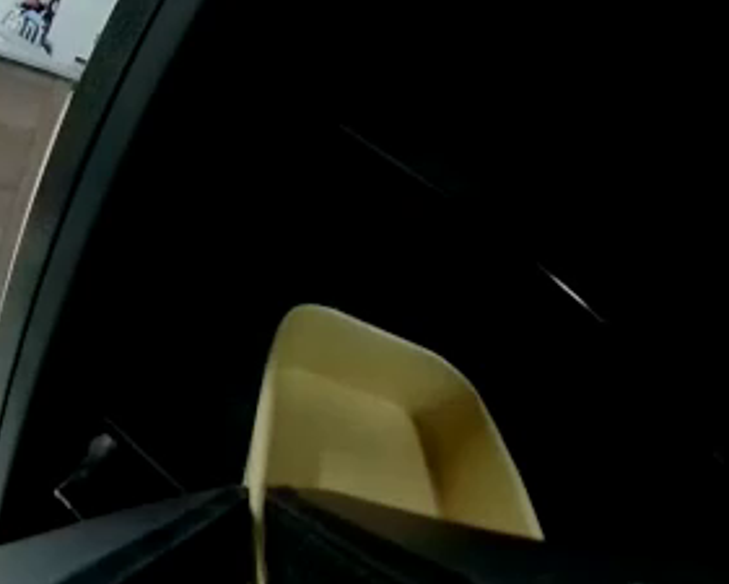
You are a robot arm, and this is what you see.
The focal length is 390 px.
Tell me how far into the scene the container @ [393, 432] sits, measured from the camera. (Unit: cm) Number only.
19.1
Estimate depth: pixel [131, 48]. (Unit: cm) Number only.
9.3
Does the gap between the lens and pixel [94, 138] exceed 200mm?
no
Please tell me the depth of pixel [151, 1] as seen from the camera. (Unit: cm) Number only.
9.0
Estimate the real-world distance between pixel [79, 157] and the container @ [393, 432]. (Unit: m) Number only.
0.180
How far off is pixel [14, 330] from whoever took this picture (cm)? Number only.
11.6
